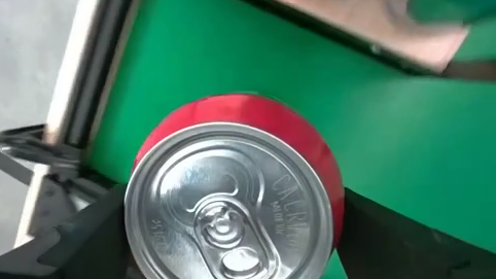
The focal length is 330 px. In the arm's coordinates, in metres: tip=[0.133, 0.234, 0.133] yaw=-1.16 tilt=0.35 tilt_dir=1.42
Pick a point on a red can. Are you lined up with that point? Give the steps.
Red can: pixel (229, 222)
Where the gripper would land: (233, 200)
Offset right in the image ~ 0.004 m
Offset up in the image ~ 0.002 m
Image right, in the arm's axes = (cos(yaw), sin(yaw)) = (cos(-1.16), sin(-1.16)) = (0.399, -0.917)
Image up, in the arm's axes = (-sin(yaw), cos(yaw)) = (0.917, 0.399)
Move = offset right * image right + offset up * image up = 0.004 * (0.399, -0.917) + 0.002 * (0.917, 0.399) = (0.003, -0.003) m
Target = tip + move = (0.133, 0.234) + (0.003, -0.003) = (0.136, 0.231) m
Distance to move = sqrt(0.003**2 + (-0.003)**2) = 0.004 m
Lined up (within 0.02 m)? 0.004 < 0.02, so yes
